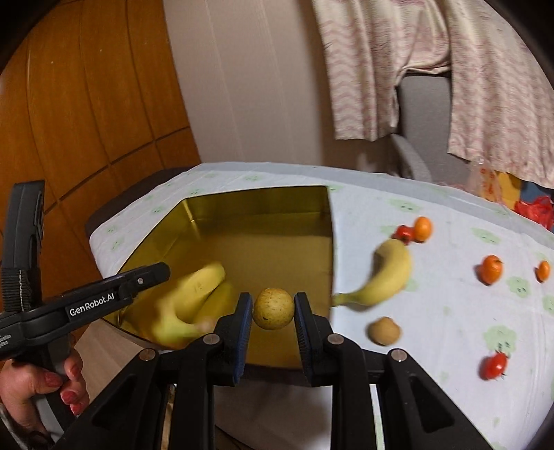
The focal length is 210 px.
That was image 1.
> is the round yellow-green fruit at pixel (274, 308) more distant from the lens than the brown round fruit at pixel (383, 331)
no
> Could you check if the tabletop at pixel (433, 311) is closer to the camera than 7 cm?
no
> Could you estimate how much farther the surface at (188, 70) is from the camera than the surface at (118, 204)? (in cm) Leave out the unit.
39.7
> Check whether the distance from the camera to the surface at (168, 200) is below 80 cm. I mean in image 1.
yes
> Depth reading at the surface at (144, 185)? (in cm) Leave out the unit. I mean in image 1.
84.4
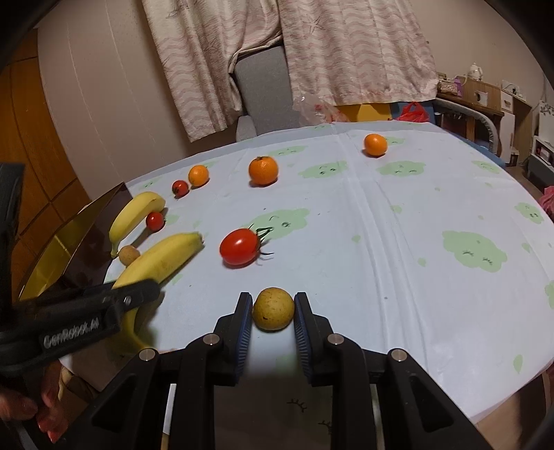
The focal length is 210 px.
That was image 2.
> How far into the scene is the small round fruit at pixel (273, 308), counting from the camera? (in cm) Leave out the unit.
11.2
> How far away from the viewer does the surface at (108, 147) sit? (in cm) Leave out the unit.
109.3
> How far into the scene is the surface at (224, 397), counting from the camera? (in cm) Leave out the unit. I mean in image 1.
15.5
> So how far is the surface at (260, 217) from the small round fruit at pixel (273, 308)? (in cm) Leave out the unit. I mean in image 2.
12.3
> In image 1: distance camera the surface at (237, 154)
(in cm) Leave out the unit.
149.9
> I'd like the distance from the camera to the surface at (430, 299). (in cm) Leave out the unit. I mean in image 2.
10.5
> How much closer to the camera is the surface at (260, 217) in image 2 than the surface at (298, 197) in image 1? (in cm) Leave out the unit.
12.6
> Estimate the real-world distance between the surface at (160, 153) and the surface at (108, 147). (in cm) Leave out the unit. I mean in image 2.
45.3
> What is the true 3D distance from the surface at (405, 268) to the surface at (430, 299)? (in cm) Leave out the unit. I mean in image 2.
3.1
